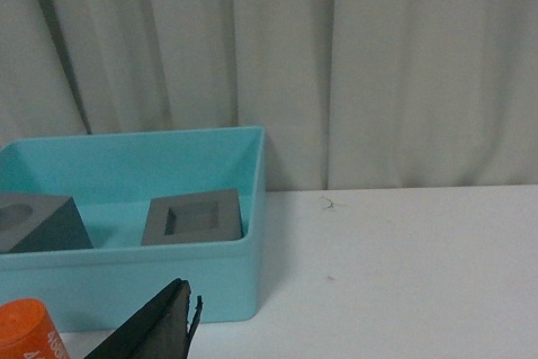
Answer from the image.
Q: Work out where to send the fingers, relative to themselves, to reach the cylinder. (in mm) Just the number. Use signs: + is right and up and forward.
A: -221, -196, 139
